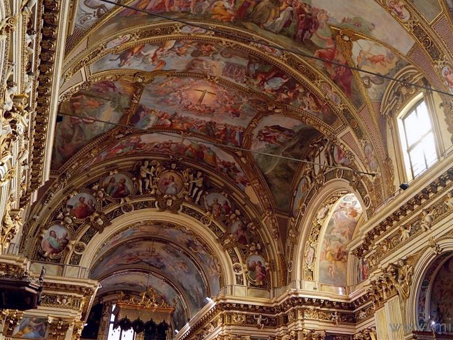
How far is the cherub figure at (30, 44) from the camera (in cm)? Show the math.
Edge pixels: (31, 33), (29, 54)
Real size ≈ 30.2 cm
Apparent size = √((31 - 29)² + (54 - 33)²) = 21 px
Focal length ≈ 530 px
Depth = focal length · real size / apparent size = 530 · 30.2 / 21 = 762.2 cm
